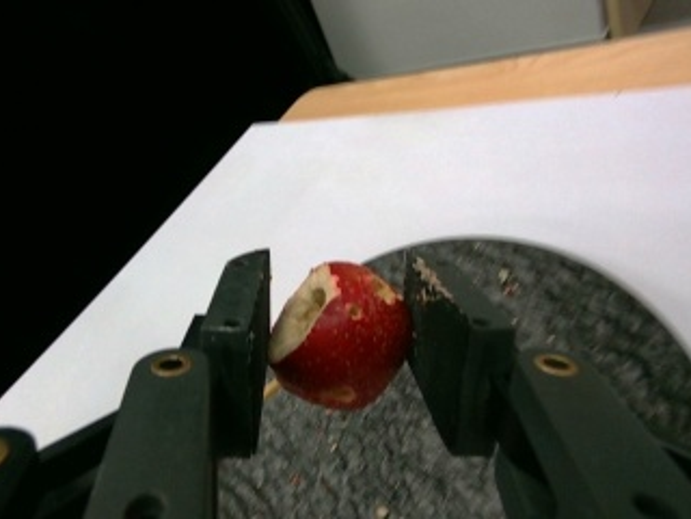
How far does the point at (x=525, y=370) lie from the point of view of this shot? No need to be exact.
Approximately 0.07 m.
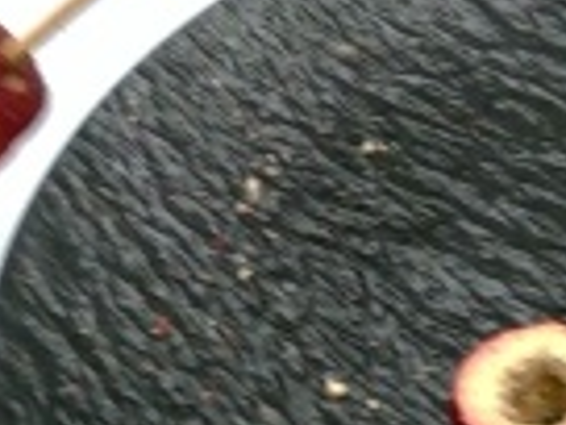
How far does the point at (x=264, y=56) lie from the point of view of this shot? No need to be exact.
Approximately 0.25 m.
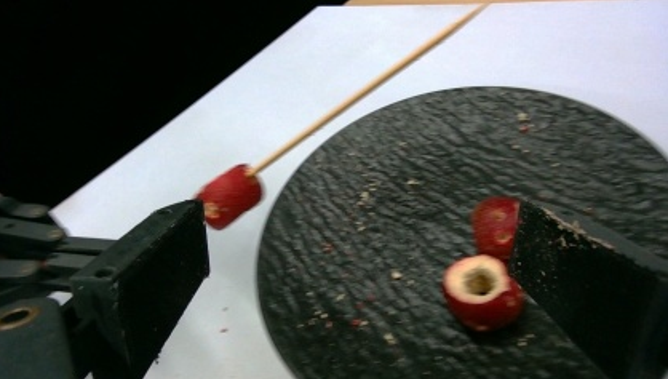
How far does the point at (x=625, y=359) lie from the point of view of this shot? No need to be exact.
Approximately 0.06 m.
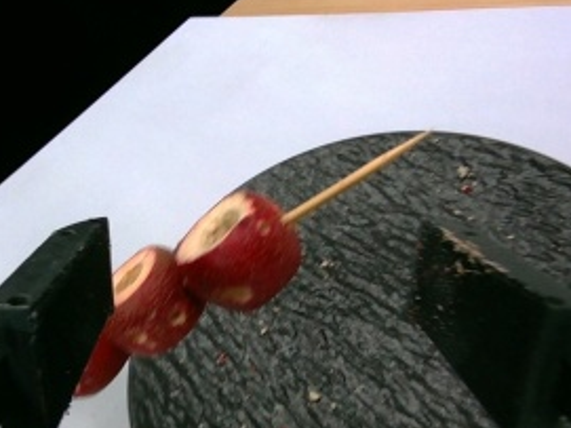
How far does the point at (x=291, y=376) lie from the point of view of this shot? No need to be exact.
Approximately 0.19 m.
